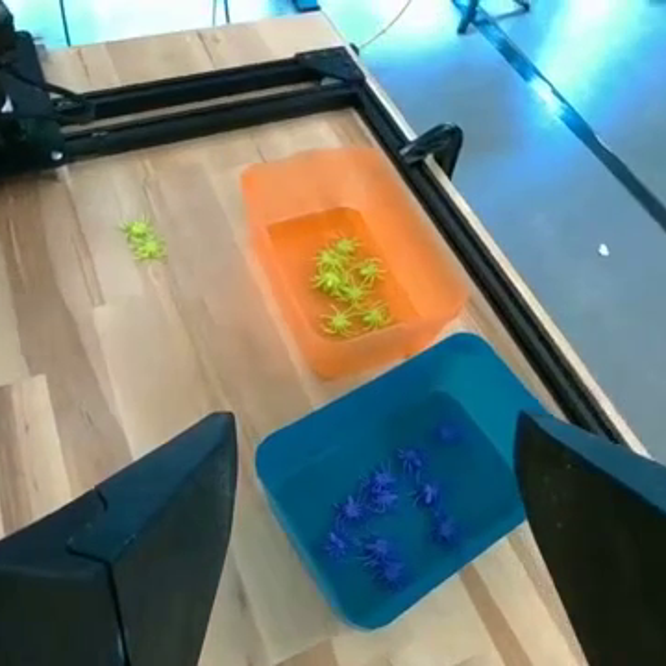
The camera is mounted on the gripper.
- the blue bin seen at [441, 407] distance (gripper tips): 0.364 m
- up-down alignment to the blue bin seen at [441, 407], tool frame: down 0.161 m
